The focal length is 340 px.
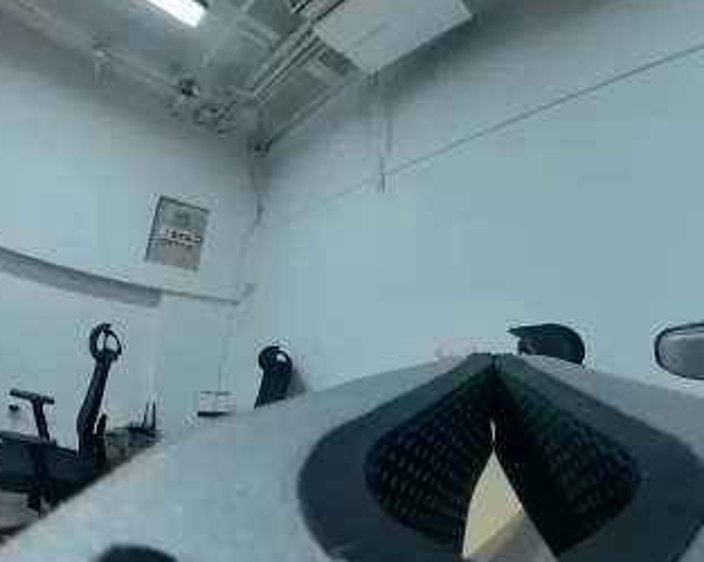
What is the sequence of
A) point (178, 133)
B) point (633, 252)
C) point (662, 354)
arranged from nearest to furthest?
point (662, 354) → point (633, 252) → point (178, 133)

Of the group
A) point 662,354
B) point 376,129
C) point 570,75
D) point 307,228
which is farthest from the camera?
point 307,228

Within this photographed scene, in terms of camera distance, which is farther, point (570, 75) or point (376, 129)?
point (376, 129)

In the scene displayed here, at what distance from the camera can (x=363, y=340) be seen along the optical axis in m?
2.101

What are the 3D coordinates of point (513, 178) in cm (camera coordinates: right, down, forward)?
(72.4, -45.5, 138.1)

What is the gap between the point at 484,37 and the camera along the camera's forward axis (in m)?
1.600

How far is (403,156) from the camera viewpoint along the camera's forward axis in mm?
2022

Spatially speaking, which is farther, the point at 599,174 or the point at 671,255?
the point at 599,174

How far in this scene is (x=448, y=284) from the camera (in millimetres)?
1637

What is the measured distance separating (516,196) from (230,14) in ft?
7.914

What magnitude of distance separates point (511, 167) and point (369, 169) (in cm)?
108.7

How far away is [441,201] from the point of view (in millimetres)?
1722

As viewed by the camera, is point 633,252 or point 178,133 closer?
point 633,252

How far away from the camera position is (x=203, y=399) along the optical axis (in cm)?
322.1

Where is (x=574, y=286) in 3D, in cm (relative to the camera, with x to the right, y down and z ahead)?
(83.3, 6.2, 113.2)

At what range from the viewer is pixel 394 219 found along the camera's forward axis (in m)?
2.003

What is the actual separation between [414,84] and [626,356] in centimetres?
206.5

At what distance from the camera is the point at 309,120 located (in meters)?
3.175

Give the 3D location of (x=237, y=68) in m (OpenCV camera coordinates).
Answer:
(-1.150, -1.783, 2.779)

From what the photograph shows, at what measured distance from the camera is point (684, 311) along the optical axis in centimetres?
79.8

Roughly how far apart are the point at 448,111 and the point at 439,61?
0.465 m

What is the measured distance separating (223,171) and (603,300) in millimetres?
3462

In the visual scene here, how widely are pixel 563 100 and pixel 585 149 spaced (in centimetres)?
30.3
